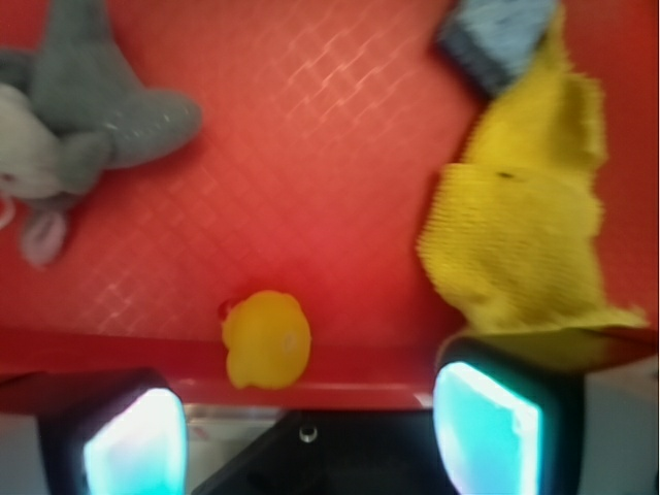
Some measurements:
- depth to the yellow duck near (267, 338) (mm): 108
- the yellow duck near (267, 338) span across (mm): 29
